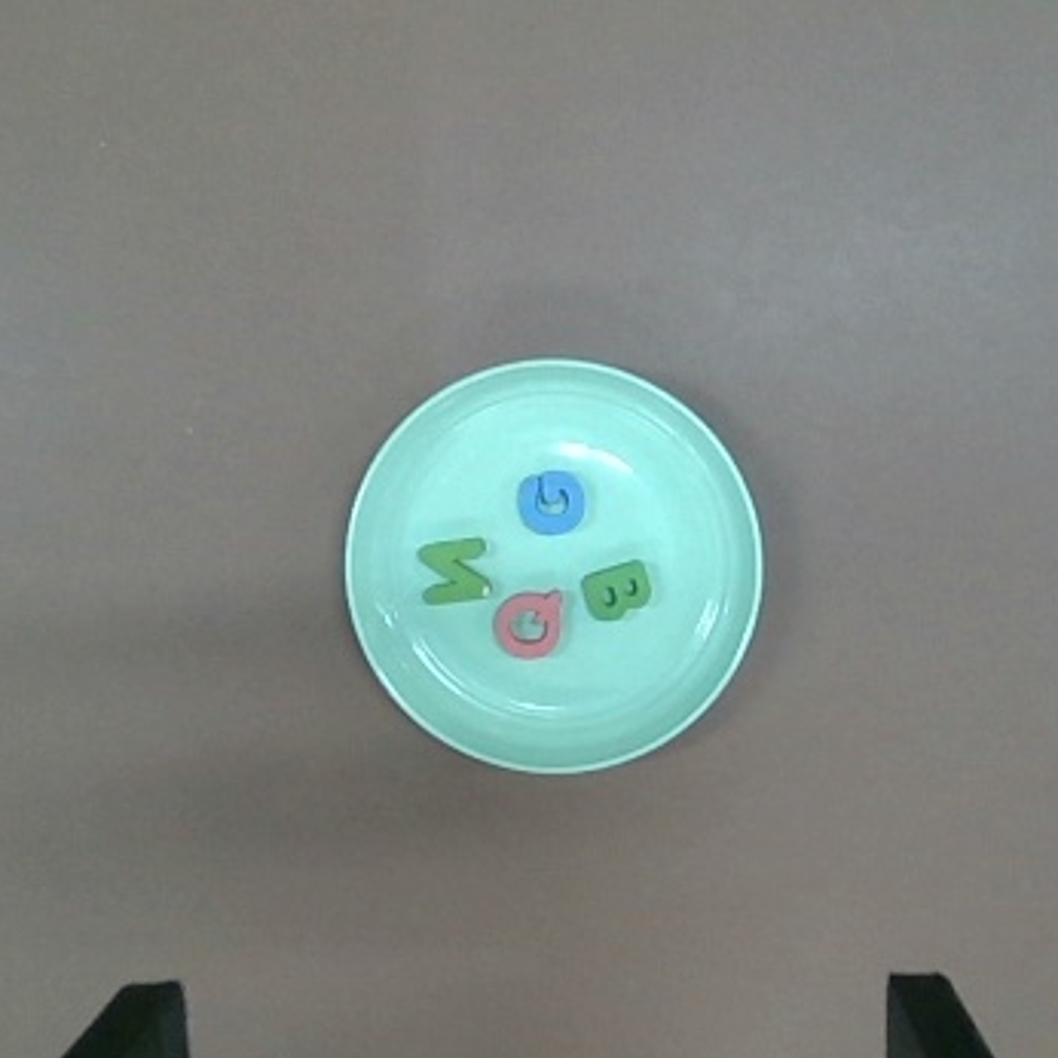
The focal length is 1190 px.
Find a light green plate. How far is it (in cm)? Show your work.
Position in the image: (551, 554)
Edges: (347, 567), (759, 567)
Size in the image = 759 - 347 = 412 px
Actual size ≈ 19.8 cm
Distance from the camera = focal length × actual size / size in the image = 1190 × 19.8 / 412 = 57.2 cm
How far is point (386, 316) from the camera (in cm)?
57.6
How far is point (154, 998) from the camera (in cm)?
14.3
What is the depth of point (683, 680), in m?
0.58
